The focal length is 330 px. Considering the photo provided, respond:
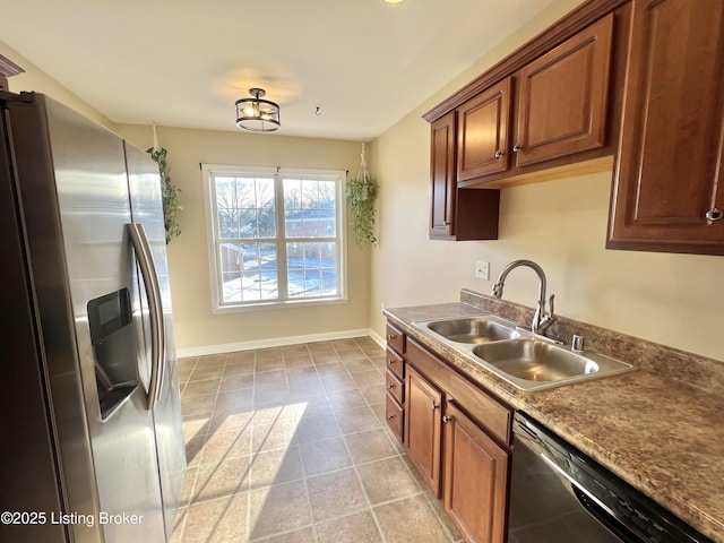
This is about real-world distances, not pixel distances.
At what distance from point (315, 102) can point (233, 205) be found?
165cm

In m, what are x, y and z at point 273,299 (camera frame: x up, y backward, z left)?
(-0.35, -4.13, 1.13)

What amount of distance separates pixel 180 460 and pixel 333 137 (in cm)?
350

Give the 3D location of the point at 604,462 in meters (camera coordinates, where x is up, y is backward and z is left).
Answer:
(-0.48, -0.82, -0.61)

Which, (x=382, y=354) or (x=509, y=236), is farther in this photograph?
(x=382, y=354)

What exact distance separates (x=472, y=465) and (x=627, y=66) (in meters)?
1.55

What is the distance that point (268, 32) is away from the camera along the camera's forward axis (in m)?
1.87

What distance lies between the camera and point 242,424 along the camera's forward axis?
2525 mm

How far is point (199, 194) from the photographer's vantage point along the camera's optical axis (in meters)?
3.67

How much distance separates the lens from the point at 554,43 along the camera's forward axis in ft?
4.15

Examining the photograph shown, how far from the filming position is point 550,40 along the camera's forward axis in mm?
1275

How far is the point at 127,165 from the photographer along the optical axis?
4.13ft

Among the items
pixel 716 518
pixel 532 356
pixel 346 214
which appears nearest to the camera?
pixel 716 518

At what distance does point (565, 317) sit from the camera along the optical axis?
1.65m

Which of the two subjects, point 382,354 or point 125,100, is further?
point 382,354

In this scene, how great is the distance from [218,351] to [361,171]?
112 inches

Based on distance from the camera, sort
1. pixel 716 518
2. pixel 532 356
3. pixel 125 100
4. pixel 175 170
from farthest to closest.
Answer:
pixel 175 170, pixel 125 100, pixel 532 356, pixel 716 518

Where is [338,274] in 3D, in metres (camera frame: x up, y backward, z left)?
(-0.04, -4.38, 0.31)

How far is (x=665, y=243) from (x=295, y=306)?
3.69m

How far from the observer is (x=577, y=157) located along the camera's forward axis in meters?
1.23

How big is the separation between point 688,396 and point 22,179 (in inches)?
81.2

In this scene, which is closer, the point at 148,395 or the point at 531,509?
the point at 531,509

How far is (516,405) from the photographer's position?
1093 mm
